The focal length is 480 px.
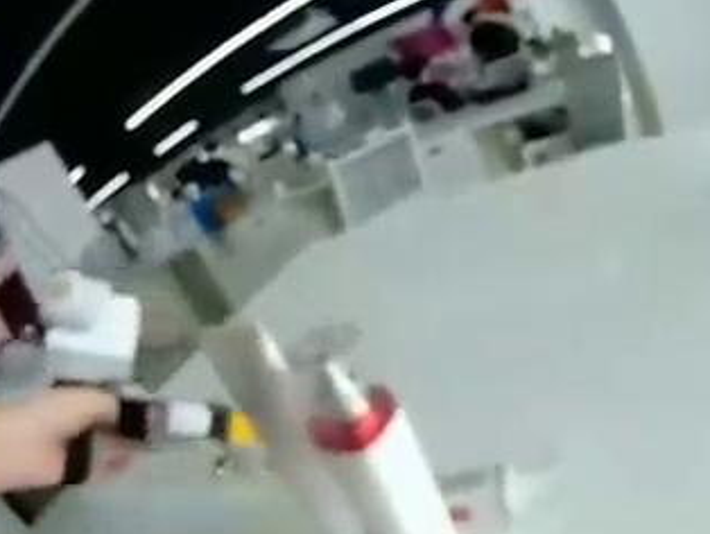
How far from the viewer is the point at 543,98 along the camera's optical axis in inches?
94.50

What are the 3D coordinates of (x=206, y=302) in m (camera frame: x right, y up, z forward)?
(-1.122, -0.256, 3.538)

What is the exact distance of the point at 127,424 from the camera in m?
0.284

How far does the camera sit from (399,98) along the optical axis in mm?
4472

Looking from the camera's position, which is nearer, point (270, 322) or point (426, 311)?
point (426, 311)

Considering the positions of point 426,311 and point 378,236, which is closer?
point 426,311

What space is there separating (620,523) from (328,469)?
18.0 cm

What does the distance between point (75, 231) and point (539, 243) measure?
4444mm

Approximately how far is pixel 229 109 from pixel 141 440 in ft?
15.645

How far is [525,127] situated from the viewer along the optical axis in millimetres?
2455

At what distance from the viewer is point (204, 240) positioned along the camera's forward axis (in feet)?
10.394

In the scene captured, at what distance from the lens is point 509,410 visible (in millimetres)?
365

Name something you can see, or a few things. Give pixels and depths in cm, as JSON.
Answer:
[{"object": "red collar", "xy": [356, 428], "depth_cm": 21.2}]

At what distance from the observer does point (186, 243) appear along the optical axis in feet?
10.912

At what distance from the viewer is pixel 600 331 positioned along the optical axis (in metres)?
0.403

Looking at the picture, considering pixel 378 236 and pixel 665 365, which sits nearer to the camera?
pixel 665 365

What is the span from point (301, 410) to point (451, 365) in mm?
267

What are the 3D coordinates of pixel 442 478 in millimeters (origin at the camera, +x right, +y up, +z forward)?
(62, -136, 294)
